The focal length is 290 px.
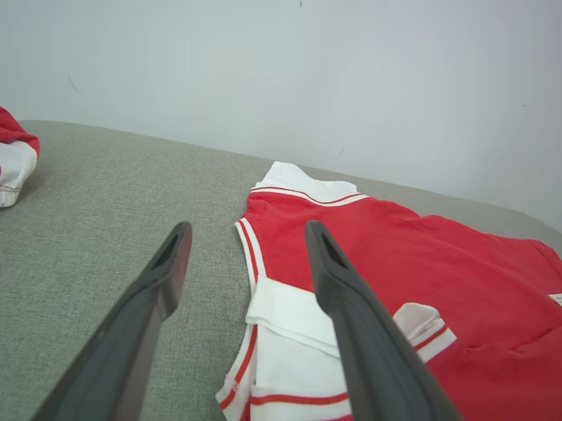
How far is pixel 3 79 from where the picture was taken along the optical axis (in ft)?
1.449

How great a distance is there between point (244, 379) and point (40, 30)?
2.053 feet

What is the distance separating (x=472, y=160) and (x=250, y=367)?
0.770m

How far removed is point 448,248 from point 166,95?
512 millimetres

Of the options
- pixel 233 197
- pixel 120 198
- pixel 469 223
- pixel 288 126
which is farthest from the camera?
pixel 288 126

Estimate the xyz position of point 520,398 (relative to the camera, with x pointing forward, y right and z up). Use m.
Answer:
(0.194, 0.152, -0.120)

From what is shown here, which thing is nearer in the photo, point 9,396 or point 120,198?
point 9,396

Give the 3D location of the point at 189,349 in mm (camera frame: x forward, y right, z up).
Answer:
(162, -53, -81)

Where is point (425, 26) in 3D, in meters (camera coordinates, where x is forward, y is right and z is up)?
(0.556, 0.271, 0.348)

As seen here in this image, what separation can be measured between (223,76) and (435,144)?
19.66 inches

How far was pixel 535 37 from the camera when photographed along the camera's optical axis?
60.2 centimetres

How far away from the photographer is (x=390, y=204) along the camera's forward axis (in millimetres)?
355

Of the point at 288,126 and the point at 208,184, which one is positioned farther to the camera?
the point at 288,126

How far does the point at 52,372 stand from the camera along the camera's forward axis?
0.131 m

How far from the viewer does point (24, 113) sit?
0.476 meters

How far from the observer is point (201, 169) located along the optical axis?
1.111 feet

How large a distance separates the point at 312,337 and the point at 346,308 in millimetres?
112

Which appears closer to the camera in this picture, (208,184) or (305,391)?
(305,391)

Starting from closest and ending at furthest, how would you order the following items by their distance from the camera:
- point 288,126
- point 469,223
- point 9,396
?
point 9,396, point 469,223, point 288,126

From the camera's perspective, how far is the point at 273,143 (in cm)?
61.2

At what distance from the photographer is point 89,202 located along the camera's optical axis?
0.230 m

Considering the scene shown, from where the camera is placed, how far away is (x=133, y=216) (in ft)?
0.759

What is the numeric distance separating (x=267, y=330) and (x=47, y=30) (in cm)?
60.5
